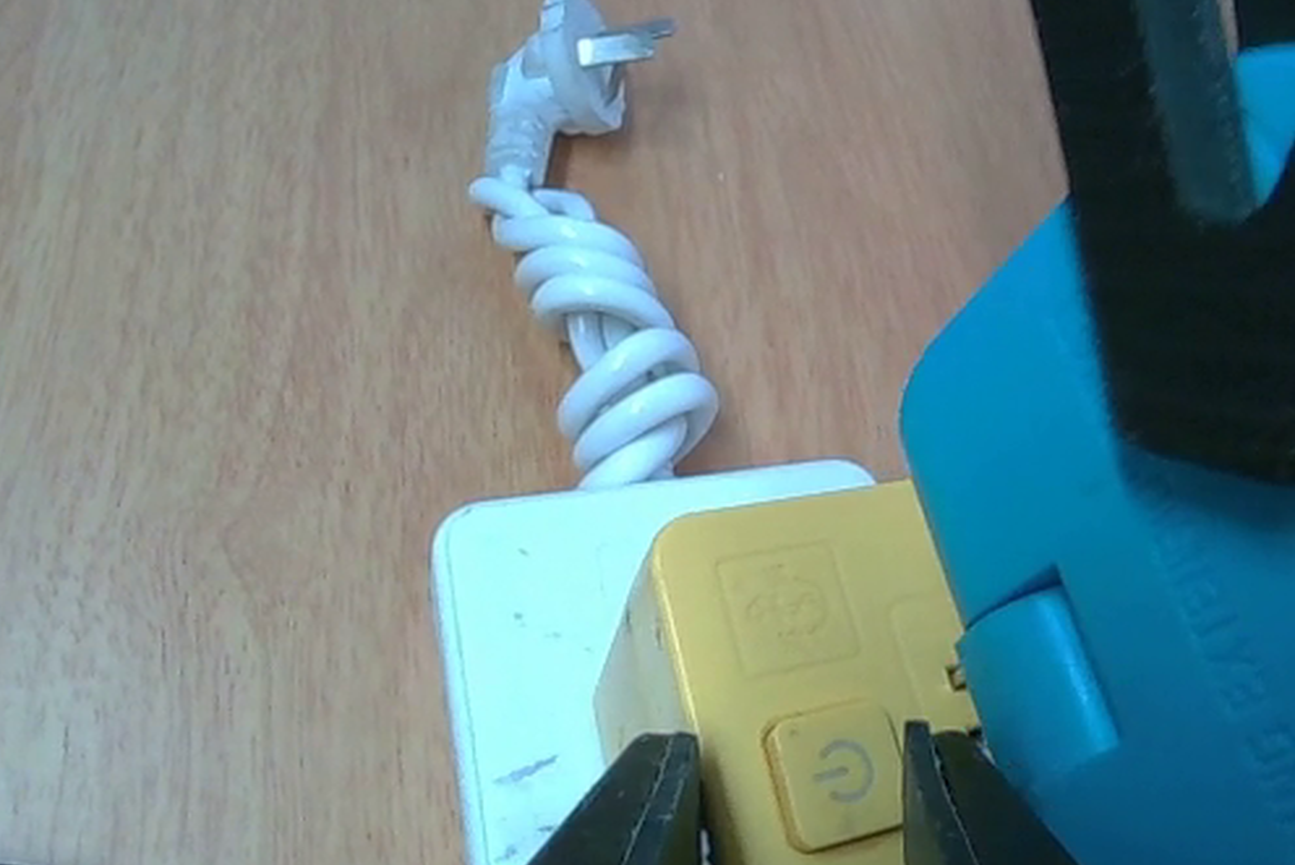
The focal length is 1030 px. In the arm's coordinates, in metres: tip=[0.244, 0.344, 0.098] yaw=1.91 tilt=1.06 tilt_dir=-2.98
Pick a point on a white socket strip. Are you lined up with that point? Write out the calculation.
White socket strip: at (526, 672)
Spot straight below the gripper: (798, 790)
Error right in the picture ≈ -0.024 m
Error up in the picture ≈ 0.030 m
Picture right, in the arm's axes = (cos(yaw), sin(yaw)) = (cos(1.91), sin(1.91)) = (-0.333, 0.943)
Picture up, in the arm's axes = (-sin(yaw), cos(yaw)) = (-0.943, -0.333)
Move = error right · picture right + error up · picture up = -0.024 · (-0.333, 0.943) + 0.030 · (-0.943, -0.333) = (-0.020, -0.033) m
Target = tip + move = (0.244, 0.344) + (-0.020, -0.033) = (0.224, 0.311) m
Distance to move = √((-0.020)² + (-0.033)²) = 0.039 m
Lined up (within 0.02 m)? 0.039 ≥ 0.02, so no
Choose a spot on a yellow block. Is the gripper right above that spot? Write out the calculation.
Yellow block: at (800, 644)
Spot straight below the gripper: (798, 790)
Error right in the picture ≈ 0.000 m
Error up in the picture ≈ 0.014 m
Picture right, in the arm's axes = (cos(yaw), sin(yaw)) = (cos(1.91), sin(1.91)) = (-0.333, 0.943)
Picture up, in the arm's axes = (-sin(yaw), cos(yaw)) = (-0.943, -0.333)
Move = error right · picture right + error up · picture up = 0.000 · (-0.333, 0.943) + 0.014 · (-0.943, -0.333) = (-0.013, -0.005) m
Target = tip + move = (0.244, 0.344) + (-0.013, -0.005) = (0.231, 0.339) m
Distance to move = √((-0.013)² + (-0.005)²) = 0.014 m
Lined up (within 0.02 m)? 0.014 < 0.02, so yes
